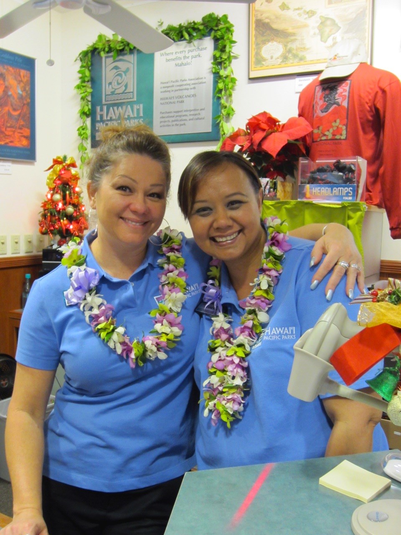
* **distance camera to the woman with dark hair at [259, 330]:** 190 cm
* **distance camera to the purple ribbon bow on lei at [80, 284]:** 201 cm
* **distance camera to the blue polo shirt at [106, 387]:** 198 cm
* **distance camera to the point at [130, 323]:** 203 cm
